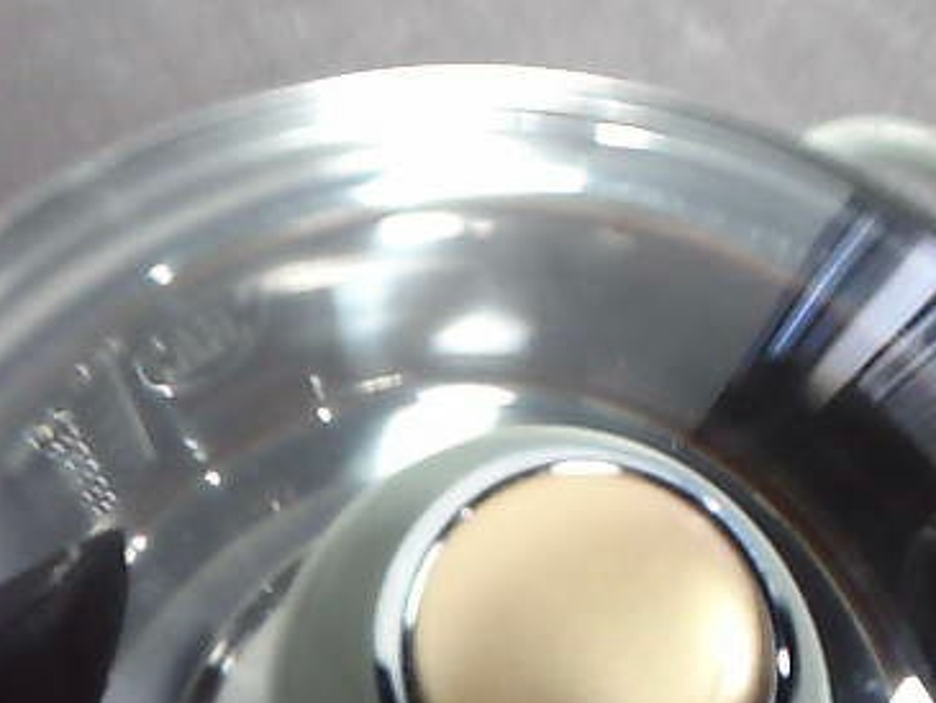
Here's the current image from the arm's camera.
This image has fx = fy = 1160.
fingertips to the knob at 585,647	12 millimeters
